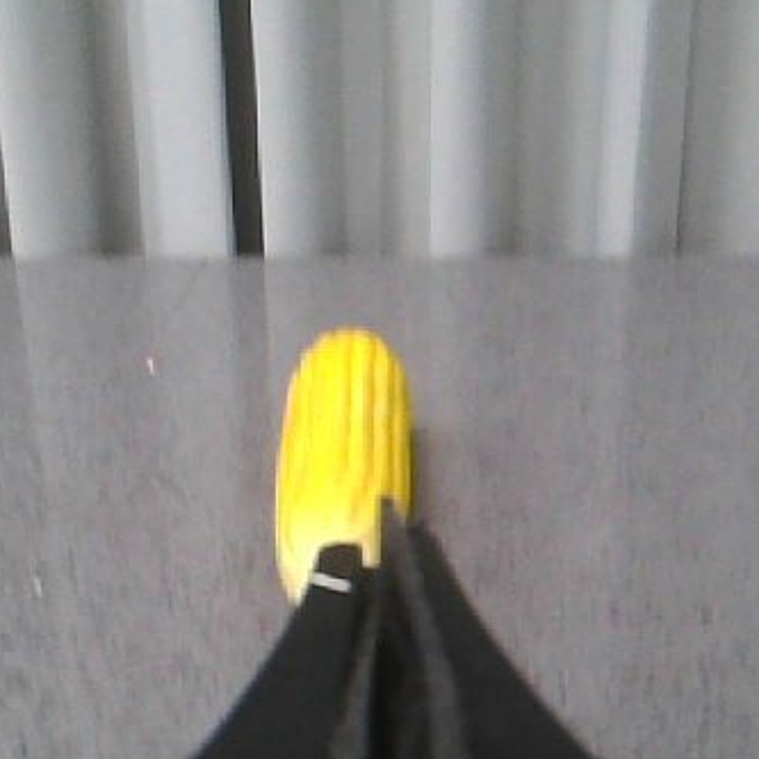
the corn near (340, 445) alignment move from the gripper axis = Left 1.2 cm; down 10.5 cm
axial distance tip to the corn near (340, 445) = 24.4 cm
